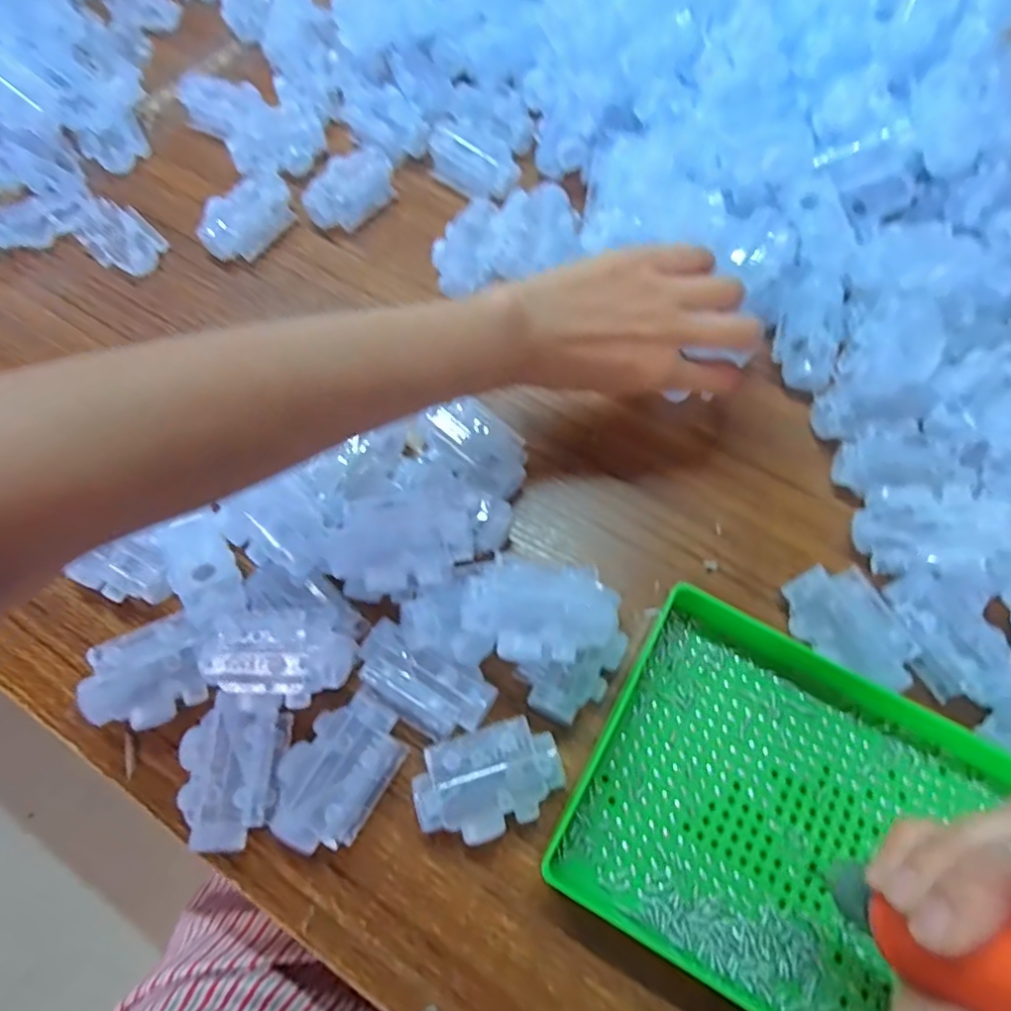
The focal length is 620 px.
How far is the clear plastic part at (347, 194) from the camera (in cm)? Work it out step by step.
Endpoints: (311, 220), (388, 158)
Actual size: about 7.3 cm
Size in pixels = sqrt((388 - 311)^2 + (220 - 158)^2) = 99 px
Distance = focal length * actual size / size in pixels = 620 * 7.3 / 99 = 45.7 cm
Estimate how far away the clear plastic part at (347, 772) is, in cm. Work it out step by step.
Endpoints: (383, 704), (287, 846)
Actual size: about 8.2 cm
Size in pixels = sqrt((383 - 287)^2 + (846 - 704)^2) = 171 px
Distance = focal length * actual size / size in pixels = 620 * 8.2 / 171 = 29.7 cm
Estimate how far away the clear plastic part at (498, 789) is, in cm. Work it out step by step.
Endpoints: (415, 810), (561, 758)
Actual size: about 7.4 cm
Size in pixels = sqrt((561 - 415)^2 + (810 - 758)^2) = 155 px
Distance = focal length * actual size / size in pixels = 620 * 7.4 / 155 = 29.6 cm
